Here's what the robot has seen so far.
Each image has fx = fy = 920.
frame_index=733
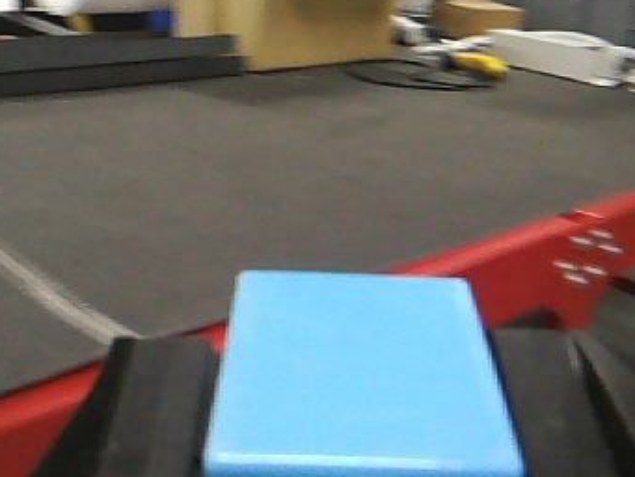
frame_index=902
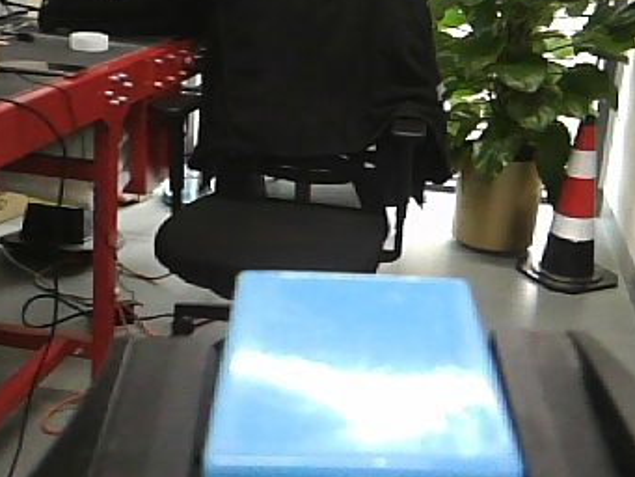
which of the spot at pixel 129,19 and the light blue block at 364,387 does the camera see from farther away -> spot at pixel 129,19
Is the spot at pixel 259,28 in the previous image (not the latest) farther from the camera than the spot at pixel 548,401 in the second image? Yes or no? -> yes
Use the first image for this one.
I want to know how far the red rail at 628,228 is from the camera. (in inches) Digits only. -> 46.5
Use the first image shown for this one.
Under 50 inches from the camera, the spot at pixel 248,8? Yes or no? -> no
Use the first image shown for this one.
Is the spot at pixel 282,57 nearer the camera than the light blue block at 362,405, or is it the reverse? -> light blue block at 362,405
